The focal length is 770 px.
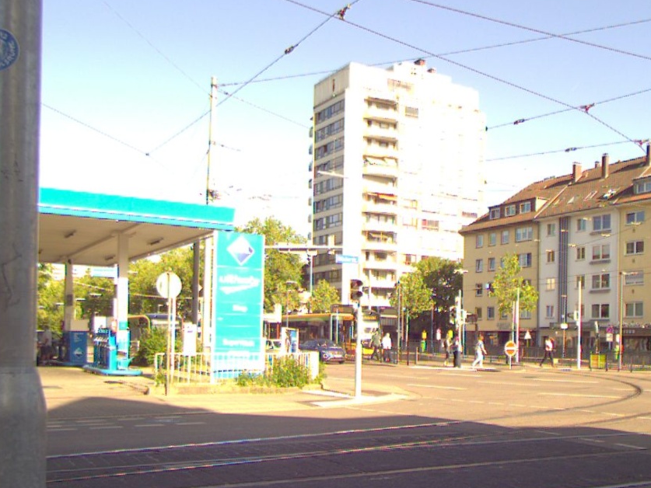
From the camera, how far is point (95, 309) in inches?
1094

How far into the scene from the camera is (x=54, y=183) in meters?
22.0

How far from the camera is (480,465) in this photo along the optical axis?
7686mm

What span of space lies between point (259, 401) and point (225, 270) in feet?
15.5

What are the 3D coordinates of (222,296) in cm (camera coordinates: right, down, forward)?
(-267, 133, 1975)

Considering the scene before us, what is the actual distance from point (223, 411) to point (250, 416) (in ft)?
5.24

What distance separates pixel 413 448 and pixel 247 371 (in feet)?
34.3

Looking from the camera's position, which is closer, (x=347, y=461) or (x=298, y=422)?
(x=347, y=461)

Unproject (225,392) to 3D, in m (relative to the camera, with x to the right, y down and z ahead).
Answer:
(-2.32, 3.28, 17.45)

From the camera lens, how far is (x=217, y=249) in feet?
65.1

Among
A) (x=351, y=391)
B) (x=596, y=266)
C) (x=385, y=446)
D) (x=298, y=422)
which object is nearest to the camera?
(x=385, y=446)

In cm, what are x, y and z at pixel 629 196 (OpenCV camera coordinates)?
(2787, -410, 7040)

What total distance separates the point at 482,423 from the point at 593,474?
13.9ft

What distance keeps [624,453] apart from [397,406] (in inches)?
256

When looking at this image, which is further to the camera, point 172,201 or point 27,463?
point 172,201

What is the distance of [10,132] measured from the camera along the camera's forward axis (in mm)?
1682

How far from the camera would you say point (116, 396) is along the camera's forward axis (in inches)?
630

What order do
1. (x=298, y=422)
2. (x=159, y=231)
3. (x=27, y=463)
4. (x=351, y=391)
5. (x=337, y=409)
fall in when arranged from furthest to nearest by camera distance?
(x=159, y=231)
(x=351, y=391)
(x=337, y=409)
(x=298, y=422)
(x=27, y=463)

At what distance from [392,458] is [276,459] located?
1285 mm

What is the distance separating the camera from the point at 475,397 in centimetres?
1719

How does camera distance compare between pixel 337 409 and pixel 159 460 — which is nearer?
pixel 159 460

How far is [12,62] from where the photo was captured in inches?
65.1

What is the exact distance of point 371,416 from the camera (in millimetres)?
12986
